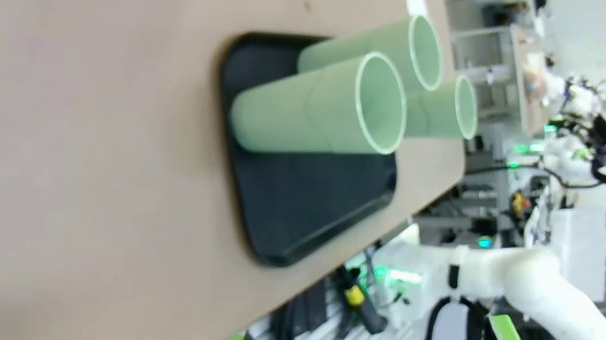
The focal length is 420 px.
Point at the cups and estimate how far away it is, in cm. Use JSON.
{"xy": [319, 108], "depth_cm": 34.0}
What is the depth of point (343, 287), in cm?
81.6
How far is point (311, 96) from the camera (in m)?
0.346
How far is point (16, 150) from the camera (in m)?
0.240
